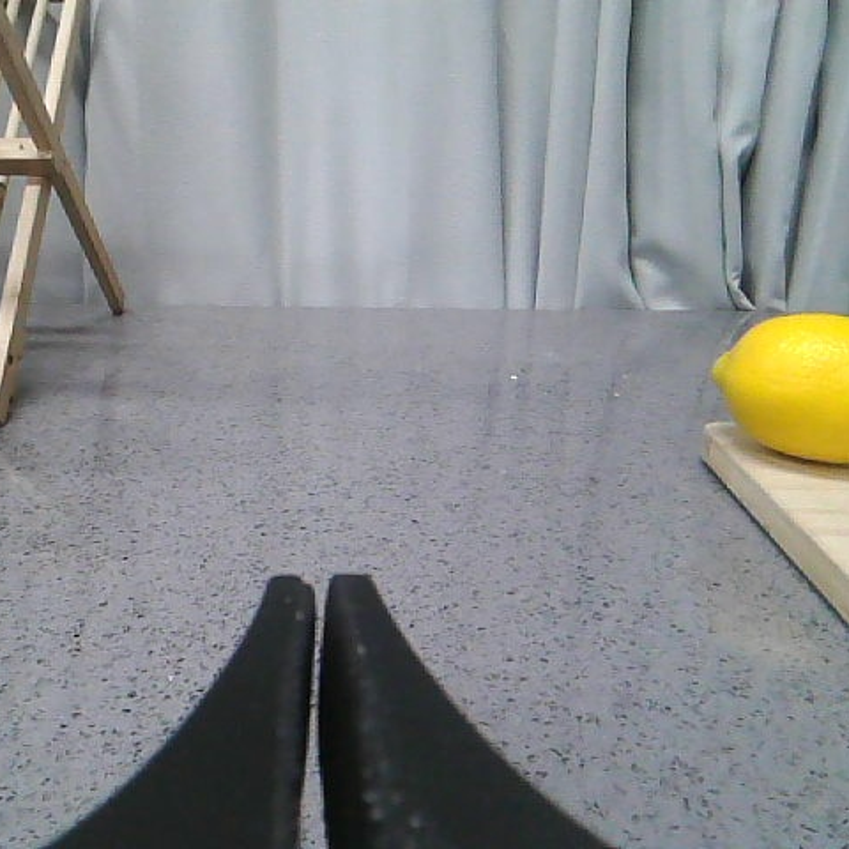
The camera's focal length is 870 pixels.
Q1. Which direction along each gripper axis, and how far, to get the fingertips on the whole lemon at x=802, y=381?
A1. 201 mm right, 52 mm down, 239 mm forward

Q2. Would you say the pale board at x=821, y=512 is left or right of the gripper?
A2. right

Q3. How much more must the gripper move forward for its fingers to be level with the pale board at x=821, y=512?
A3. about 198 mm

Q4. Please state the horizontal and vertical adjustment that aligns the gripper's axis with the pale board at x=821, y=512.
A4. 194 mm right, 90 mm down

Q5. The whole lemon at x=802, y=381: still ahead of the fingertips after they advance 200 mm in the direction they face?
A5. yes

